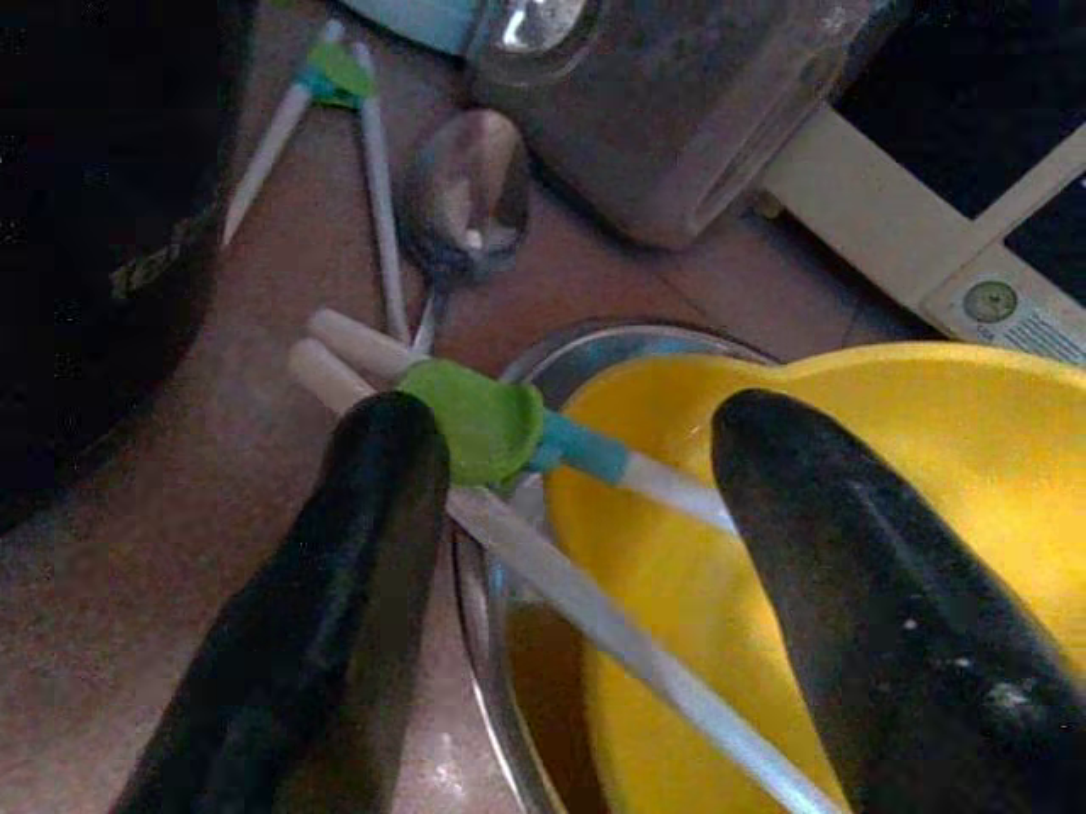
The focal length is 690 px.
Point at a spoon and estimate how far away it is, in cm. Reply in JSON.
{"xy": [472, 238], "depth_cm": 21.0}
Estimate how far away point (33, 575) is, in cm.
11.2
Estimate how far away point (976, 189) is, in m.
0.280
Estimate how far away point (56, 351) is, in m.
0.087
